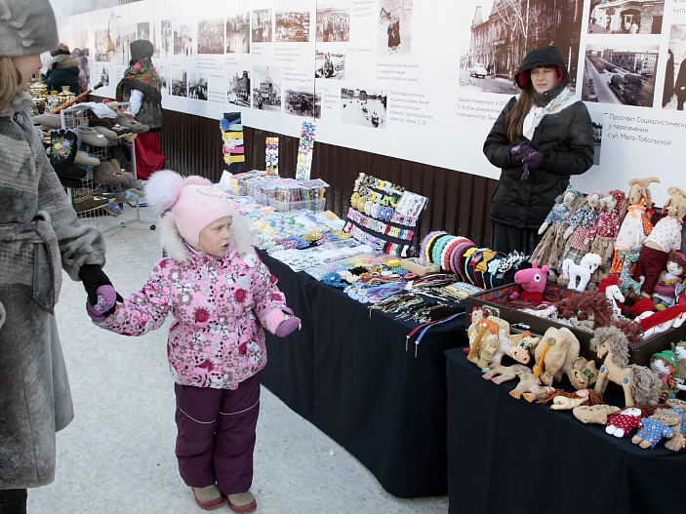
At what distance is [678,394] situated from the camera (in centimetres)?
203

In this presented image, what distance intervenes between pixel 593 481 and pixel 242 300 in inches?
51.4

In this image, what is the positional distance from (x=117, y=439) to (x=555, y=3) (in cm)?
348

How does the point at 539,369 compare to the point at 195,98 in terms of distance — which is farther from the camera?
the point at 195,98

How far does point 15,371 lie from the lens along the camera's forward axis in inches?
76.6

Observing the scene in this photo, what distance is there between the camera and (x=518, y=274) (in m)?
2.52

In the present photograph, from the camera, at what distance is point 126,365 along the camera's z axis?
3963 millimetres

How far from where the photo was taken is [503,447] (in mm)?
2138

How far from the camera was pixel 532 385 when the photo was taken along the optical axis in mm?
2030

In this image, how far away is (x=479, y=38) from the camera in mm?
4491

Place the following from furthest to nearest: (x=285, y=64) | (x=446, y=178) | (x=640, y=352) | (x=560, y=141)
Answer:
(x=285, y=64) > (x=446, y=178) > (x=560, y=141) > (x=640, y=352)

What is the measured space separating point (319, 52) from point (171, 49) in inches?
150

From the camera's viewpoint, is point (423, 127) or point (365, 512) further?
point (423, 127)

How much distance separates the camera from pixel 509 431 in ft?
6.90

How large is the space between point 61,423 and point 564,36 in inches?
134

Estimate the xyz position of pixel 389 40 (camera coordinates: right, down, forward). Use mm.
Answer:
(381, -1761, 5313)

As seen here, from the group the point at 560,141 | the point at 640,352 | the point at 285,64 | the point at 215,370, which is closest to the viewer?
the point at 640,352

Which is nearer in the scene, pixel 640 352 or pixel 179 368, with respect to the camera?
pixel 640 352

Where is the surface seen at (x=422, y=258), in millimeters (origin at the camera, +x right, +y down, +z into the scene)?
(392, 10, 3245)

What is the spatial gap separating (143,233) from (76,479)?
15.1 ft

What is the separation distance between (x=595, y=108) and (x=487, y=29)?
108 centimetres

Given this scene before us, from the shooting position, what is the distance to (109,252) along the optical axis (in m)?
6.36

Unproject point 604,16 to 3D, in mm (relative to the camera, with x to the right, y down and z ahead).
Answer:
(1461, -1346, 3662)
